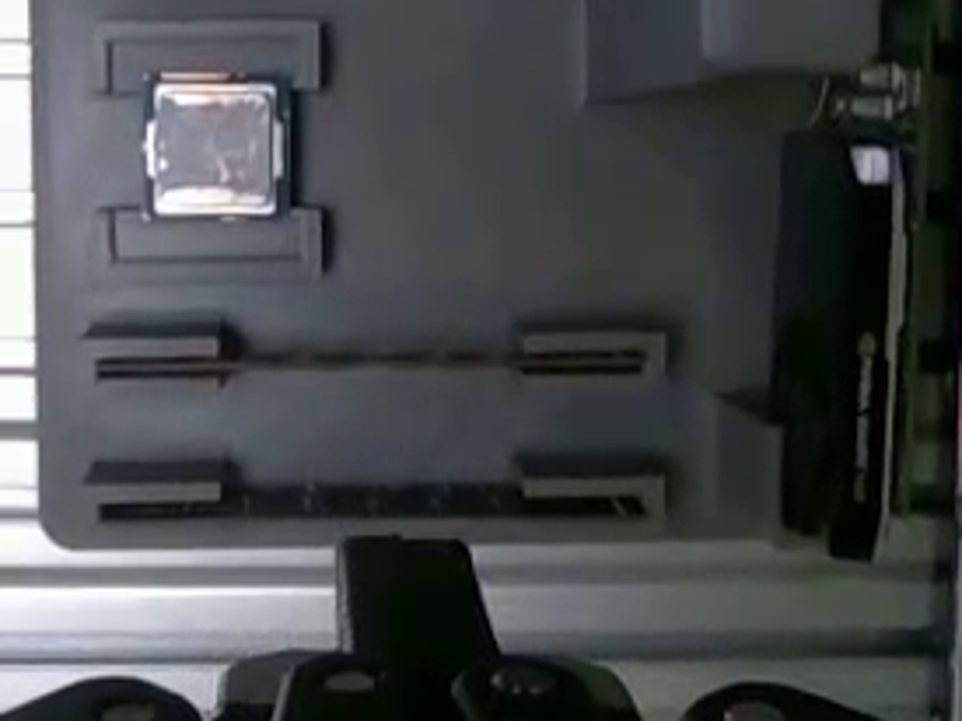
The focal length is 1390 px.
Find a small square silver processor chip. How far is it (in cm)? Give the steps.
Position in the image: (215, 141)
Edge pixels: (145, 148), (285, 148)
Size in pixels = 285 − 145 = 140 px
Actual size ≈ 3.5 cm
Depth = focal length × actual size ÷ size in pixels = 1390 × 3.5 ÷ 140 = 34.8 cm
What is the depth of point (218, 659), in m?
0.372
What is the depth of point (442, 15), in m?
0.353
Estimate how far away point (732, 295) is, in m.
0.357
